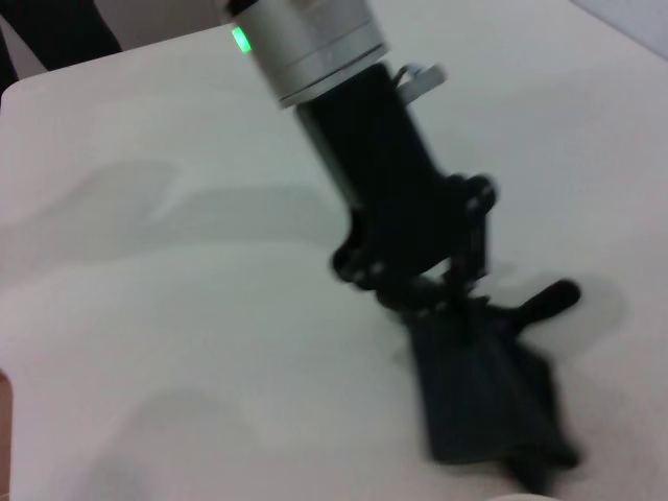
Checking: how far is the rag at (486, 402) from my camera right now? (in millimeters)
308 mm

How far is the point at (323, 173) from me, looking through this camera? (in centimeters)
49.6 cm

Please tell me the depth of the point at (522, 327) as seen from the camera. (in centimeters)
37.2 cm

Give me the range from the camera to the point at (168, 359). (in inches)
15.3 in

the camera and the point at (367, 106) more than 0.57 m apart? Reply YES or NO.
NO

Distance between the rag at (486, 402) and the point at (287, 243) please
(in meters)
0.192 m

